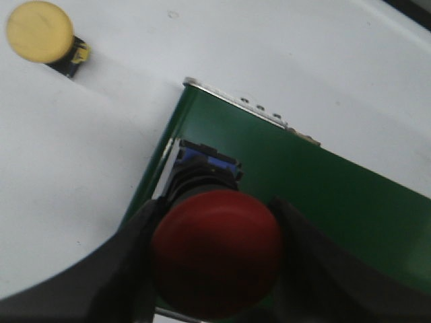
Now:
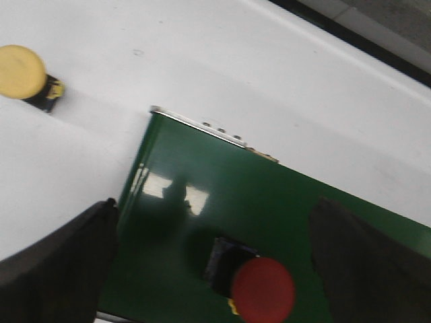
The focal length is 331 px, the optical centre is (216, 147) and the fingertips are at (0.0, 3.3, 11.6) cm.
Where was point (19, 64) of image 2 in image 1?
[44, 24]
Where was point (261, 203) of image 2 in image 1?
[299, 189]
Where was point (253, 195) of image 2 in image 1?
[291, 179]
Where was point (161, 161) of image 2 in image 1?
[192, 137]
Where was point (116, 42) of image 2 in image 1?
[150, 2]
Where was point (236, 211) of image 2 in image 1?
[271, 195]
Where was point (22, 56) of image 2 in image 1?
[49, 15]
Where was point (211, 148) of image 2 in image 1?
[248, 127]
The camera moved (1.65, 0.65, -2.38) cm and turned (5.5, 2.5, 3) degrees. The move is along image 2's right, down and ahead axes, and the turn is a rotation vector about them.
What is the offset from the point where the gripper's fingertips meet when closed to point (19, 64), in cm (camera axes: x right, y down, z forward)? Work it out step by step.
Match in image 1: (44, 24)
Lens distortion: small
With the camera's turn undone = (44, 24) rotated by (-5.5, -2.5, -3) degrees = (25, 66)
Disparity in x = 25 - 19 = 6 px, too small to triangulate
Depth by eye ≈ 23.1 cm
Right of the camera ≈ -13.6 cm
Down from the camera ≈ -5.7 cm
From the fingertips = (right, down, depth) - fingertips = (-13.6, -5.7, 23.1) - (0.0, 3.3, 11.6) = (-13.6, -9.0, 11.5) cm
Between the fingers? no
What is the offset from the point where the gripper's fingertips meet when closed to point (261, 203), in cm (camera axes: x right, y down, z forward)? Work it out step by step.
Match in image 1: (299, 189)
Lens distortion: small
With the camera's turn undone = (299, 189) rotated by (-5.5, -2.5, -3) degrees = (288, 217)
Disparity in x = 288 - 261 = 27 px
Pixels from centre = 288 - 216 = 72 px
Depth = (focal length · move right - pixels from centre · move ahead) / disparity = (331 · 1.65 - 72 · (-2.38)) / 27 = (546.15 - (-171.36)) / 27 = 717.51 / 27 = 26.6 cm
Right of the camera = (x - centre x) · depth / focal length = (261 - 216) · 26.6 / 331 = 3.6 cm
Down from the camera = (y - centre y) · depth / focal length = (203 - 147) · 26.6 / 331 = 4.5 cm
From the fingertips = (right, down, depth) - fingertips = (3.6, 4.5, 26.6) - (0.0, 3.3, 11.6) = (3.6, 1.2, 15.0) cm
Between the fingers? no
